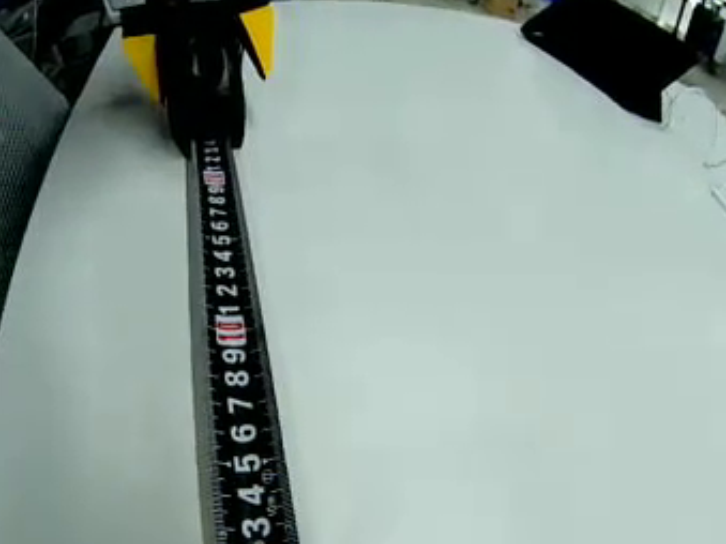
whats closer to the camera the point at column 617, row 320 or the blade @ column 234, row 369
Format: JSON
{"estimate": "blade @ column 234, row 369"}
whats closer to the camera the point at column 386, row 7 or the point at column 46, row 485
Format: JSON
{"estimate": "point at column 46, row 485"}
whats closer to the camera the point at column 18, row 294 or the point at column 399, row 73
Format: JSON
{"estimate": "point at column 18, row 294"}
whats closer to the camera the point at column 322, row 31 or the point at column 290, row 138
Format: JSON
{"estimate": "point at column 290, row 138"}
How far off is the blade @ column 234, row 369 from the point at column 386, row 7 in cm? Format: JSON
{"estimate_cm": 58.1}
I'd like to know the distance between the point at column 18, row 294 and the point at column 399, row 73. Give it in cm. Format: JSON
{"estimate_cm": 32.8}
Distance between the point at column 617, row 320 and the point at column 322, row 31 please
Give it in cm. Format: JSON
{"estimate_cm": 39.2}
